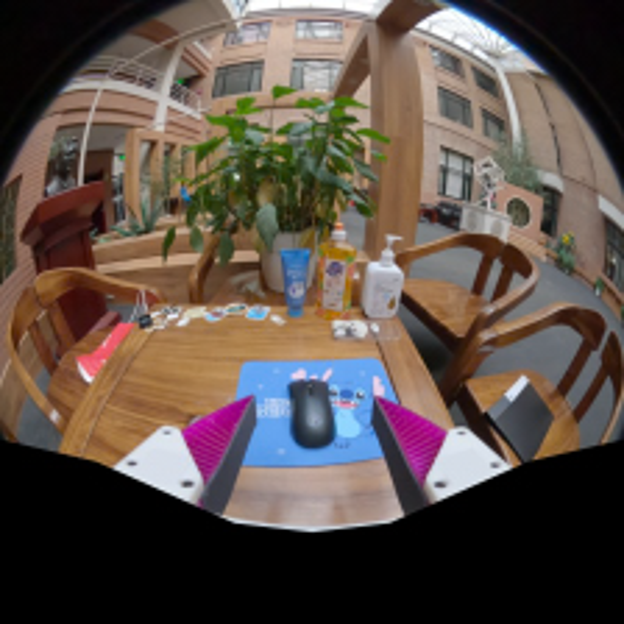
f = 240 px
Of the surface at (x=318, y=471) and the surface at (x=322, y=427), the surface at (x=318, y=471) is lower.
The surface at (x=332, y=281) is 91 mm above the table.
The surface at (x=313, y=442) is 20 mm above the table.
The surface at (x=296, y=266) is 119 mm above the table.
